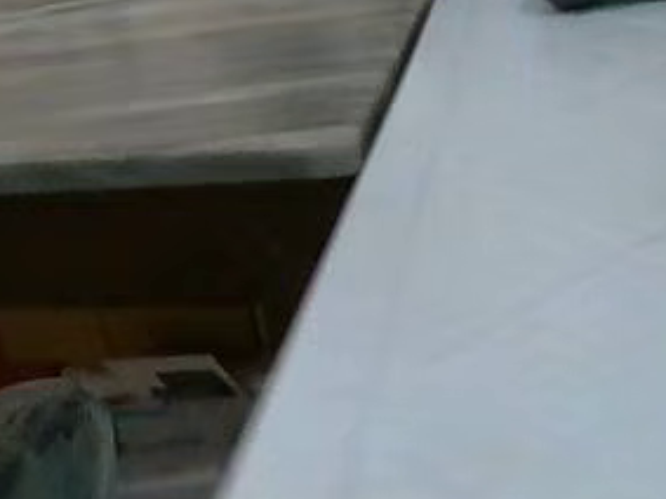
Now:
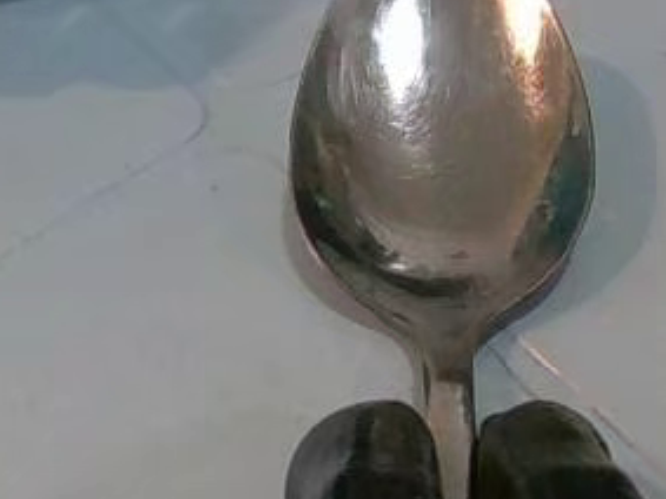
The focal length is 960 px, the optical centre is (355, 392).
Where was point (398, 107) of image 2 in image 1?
out of view
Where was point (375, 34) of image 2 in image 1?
out of view
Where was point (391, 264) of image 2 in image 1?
out of view
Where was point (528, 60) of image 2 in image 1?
out of view
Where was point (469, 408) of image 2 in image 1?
out of view
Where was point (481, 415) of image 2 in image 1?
out of view
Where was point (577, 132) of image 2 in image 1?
out of view
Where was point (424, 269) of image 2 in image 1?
out of view
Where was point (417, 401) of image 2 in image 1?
out of view
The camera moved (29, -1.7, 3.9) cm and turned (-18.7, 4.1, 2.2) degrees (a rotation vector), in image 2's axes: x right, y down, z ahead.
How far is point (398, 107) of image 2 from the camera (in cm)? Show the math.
Same point in image 1: out of view, so can't triangulate
Estimated depth ≈ 12.4 cm
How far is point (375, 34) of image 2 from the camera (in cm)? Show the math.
Same point in image 1: out of view, so can't triangulate
Estimated depth ≈ 12.4 cm
